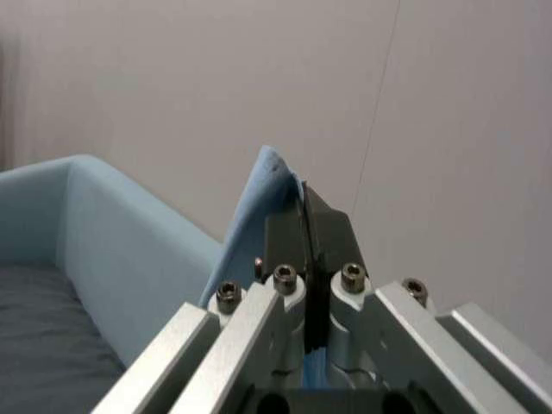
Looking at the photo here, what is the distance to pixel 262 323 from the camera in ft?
0.24

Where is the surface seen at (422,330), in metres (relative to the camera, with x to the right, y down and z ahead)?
(0.035, 0.022, 0.066)

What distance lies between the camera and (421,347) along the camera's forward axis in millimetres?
63

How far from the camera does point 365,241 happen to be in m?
0.56

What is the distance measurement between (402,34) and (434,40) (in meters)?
0.05

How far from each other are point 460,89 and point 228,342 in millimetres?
522

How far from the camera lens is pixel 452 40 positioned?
45.1 centimetres

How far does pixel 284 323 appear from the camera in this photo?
0.09 m

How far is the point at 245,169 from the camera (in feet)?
2.36

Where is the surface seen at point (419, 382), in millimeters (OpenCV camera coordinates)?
(34, 30, 64)

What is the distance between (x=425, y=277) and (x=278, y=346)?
0.50m

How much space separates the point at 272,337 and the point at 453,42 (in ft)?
1.73

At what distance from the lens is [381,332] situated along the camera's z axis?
0.08 m

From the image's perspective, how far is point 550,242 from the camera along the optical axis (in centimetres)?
39.6

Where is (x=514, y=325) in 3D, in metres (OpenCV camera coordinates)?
(0.366, 0.133, 0.420)

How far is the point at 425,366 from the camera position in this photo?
0.06 meters
